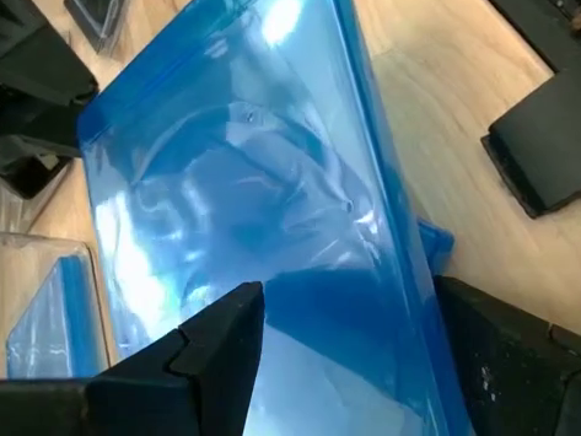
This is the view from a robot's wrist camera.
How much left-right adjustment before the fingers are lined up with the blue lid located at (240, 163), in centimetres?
Left 3.1 cm.
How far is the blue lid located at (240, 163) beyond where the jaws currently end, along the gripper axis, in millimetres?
26 mm.
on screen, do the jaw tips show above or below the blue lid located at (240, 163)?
Below.
